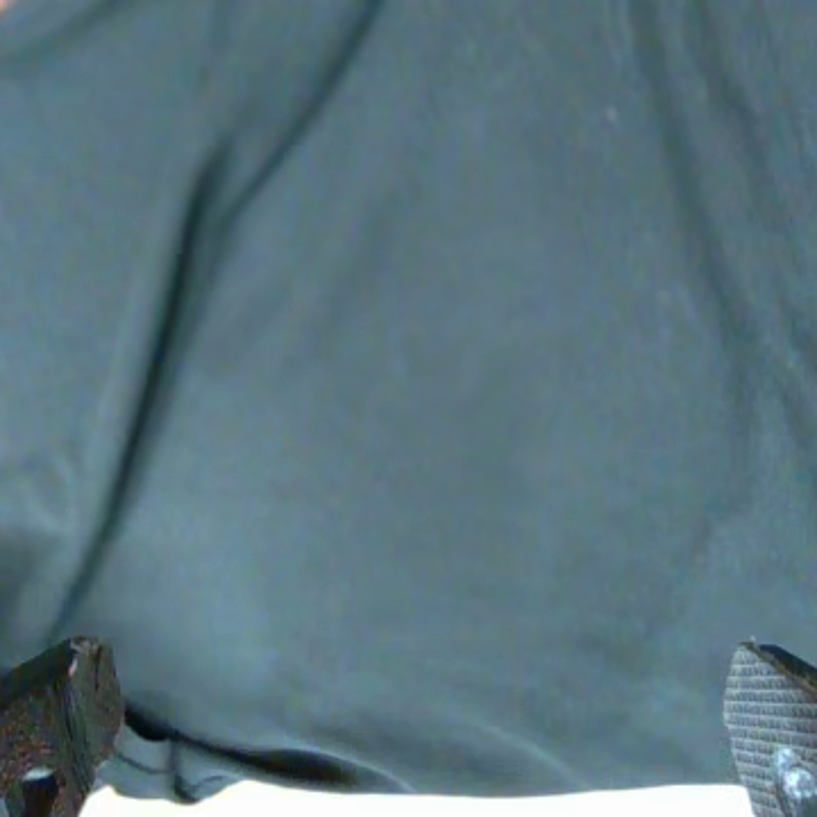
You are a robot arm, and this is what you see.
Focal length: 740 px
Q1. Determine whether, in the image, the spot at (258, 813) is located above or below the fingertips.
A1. The spot at (258, 813) appears below the fingertips in the image.

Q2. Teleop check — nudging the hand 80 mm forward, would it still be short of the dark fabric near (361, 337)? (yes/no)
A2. yes

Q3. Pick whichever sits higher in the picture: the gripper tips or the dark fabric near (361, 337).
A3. The dark fabric near (361, 337) is higher in the picture.

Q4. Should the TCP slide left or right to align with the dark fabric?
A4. From what I can see, left.

